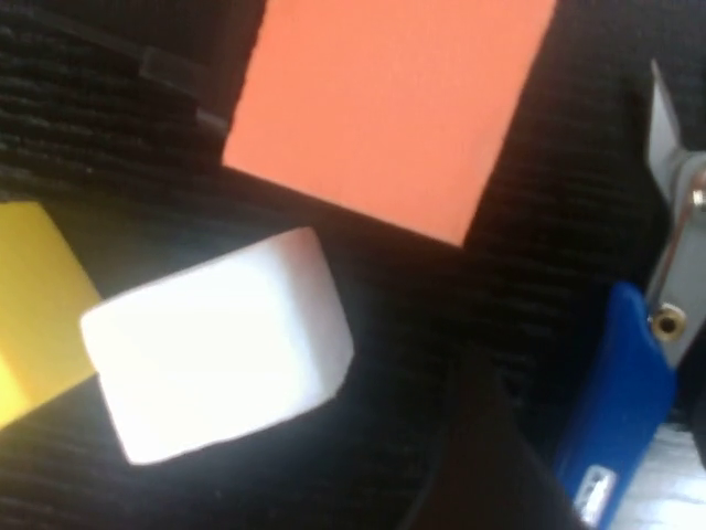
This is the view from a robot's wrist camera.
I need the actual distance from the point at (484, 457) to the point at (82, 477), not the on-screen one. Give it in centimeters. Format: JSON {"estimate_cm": 8.5}
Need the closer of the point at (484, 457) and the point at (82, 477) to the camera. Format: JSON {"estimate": "point at (484, 457)"}
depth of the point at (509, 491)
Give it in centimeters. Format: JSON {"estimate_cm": 7.1}
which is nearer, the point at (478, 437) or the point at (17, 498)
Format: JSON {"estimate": "point at (478, 437)"}
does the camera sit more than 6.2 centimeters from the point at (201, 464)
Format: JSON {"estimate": true}
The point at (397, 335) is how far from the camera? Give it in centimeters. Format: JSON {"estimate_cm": 12.3}
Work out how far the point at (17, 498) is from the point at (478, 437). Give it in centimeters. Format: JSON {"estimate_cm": 9.5}
